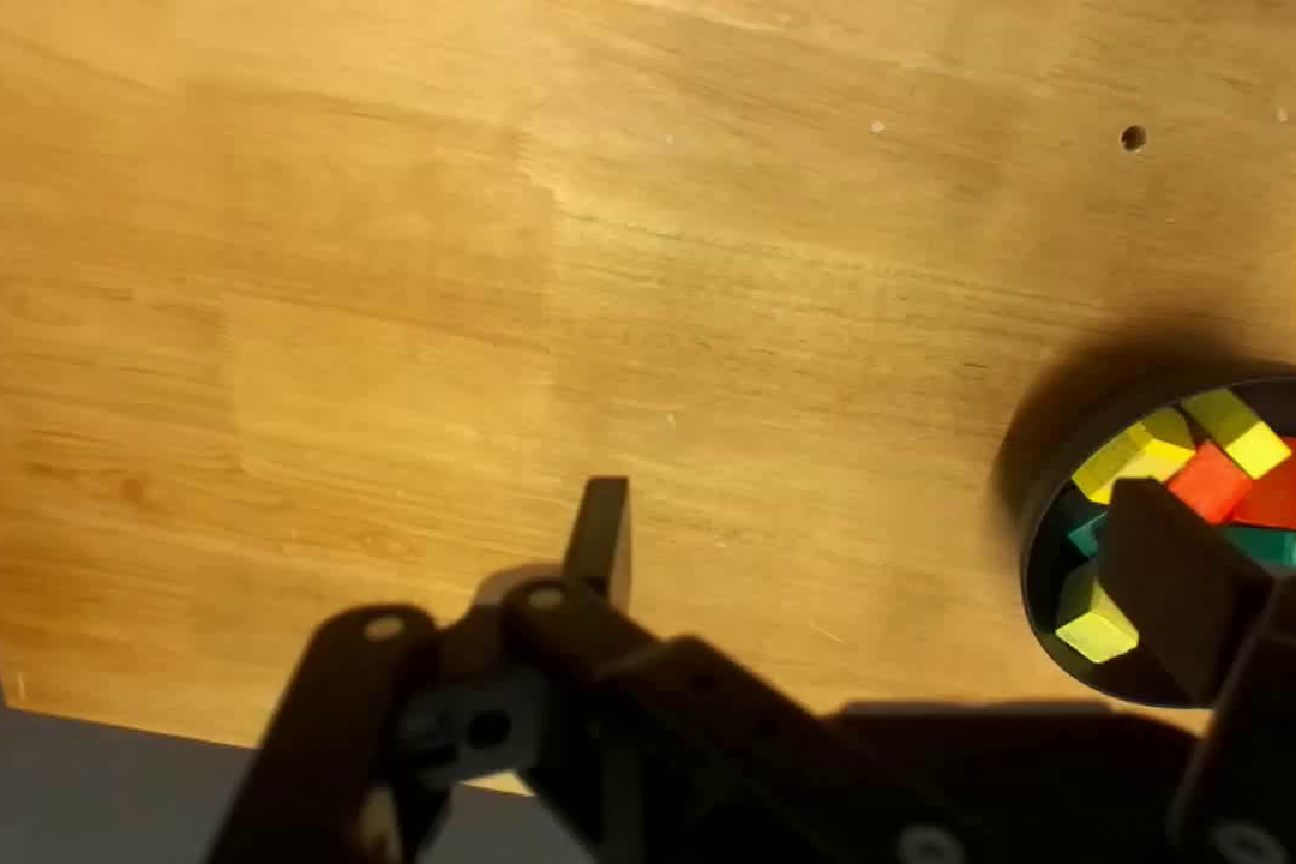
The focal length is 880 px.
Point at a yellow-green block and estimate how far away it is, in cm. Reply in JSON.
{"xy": [1095, 628], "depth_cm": 40.0}
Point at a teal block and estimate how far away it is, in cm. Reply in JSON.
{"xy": [1293, 550], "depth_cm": 38.6}
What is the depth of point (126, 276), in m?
0.402
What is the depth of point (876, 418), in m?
0.418
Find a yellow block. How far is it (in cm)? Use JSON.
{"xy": [1149, 451], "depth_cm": 36.4}
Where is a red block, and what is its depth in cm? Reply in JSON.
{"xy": [1287, 496], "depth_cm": 38.8}
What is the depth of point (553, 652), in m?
0.103
